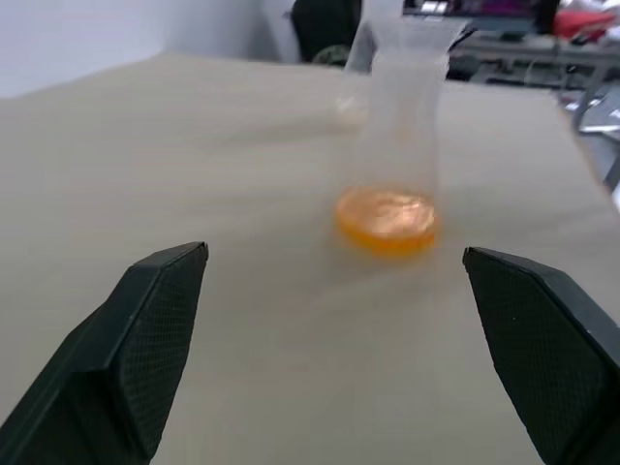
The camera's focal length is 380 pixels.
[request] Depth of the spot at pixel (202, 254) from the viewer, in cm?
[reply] Around 9.8cm.
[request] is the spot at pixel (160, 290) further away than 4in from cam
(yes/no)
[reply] No
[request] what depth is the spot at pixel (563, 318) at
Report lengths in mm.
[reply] About 65mm.
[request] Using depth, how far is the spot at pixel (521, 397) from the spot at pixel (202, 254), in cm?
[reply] Somewhere around 7.8cm.
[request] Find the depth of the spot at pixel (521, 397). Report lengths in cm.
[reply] Maybe 7.5cm.
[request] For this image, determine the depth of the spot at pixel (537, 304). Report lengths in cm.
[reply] Estimated at 7.1cm.
